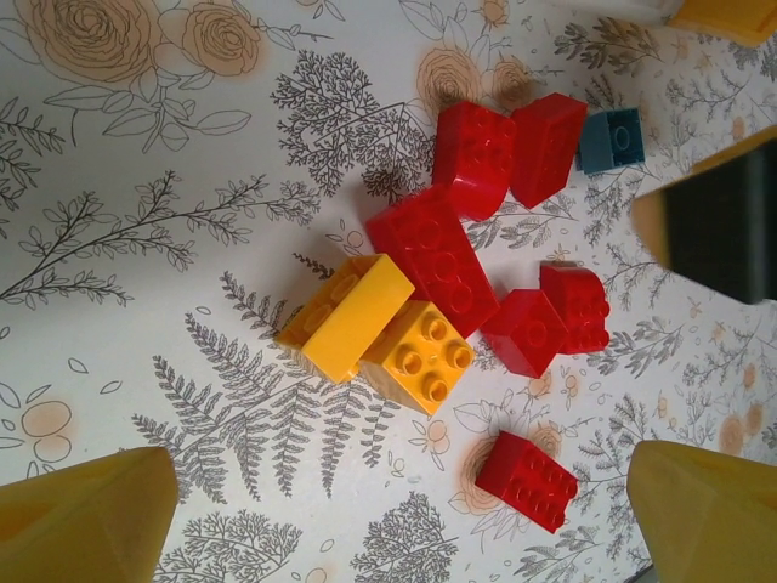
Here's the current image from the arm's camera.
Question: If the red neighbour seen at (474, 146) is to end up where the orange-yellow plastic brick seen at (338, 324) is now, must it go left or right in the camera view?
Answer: left

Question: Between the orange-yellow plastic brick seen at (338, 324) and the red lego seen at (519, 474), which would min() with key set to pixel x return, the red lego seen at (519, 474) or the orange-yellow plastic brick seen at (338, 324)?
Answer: the orange-yellow plastic brick

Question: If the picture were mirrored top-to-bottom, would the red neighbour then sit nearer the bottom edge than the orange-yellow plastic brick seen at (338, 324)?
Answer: yes

